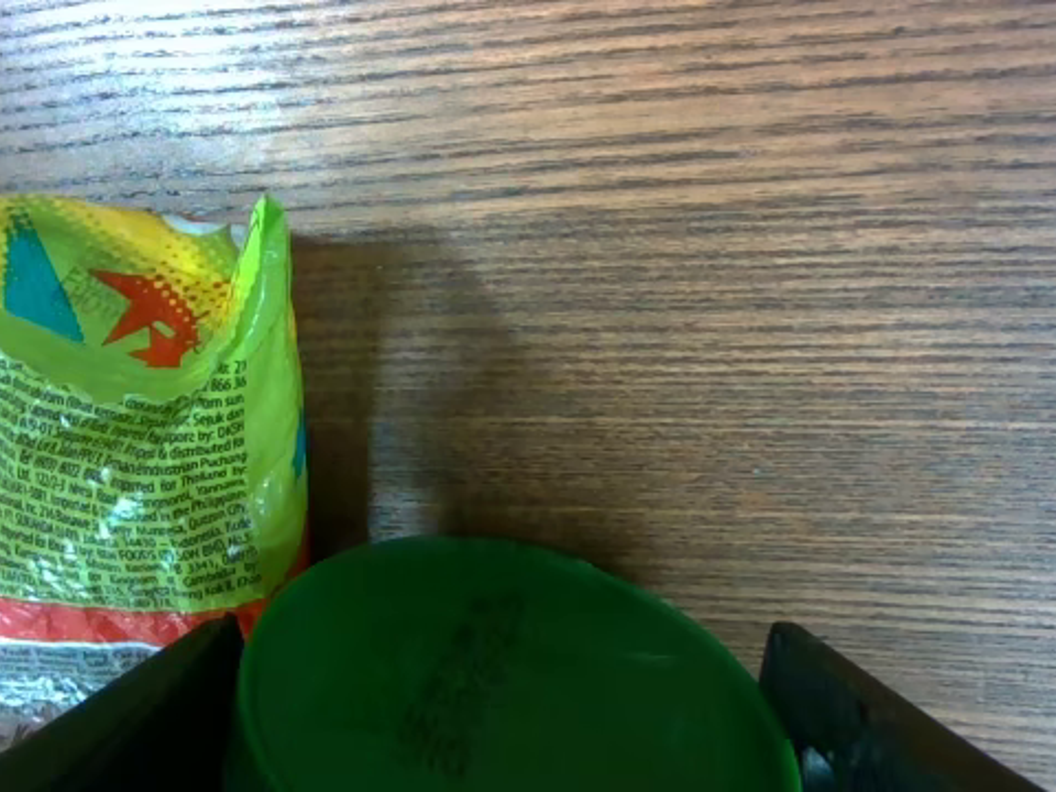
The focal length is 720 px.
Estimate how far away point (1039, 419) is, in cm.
10.1
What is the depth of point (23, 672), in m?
0.110
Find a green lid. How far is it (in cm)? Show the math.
Pixel: (467, 667)
Edge pixels: (243, 664), (738, 664)
Span in pixels = 738 - 243 = 495 px
True span ≈ 5.8 cm
Depth = focal length × true span / span in pixels = 720 × 5.8 / 495 = 8.4 cm
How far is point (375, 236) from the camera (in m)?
0.111
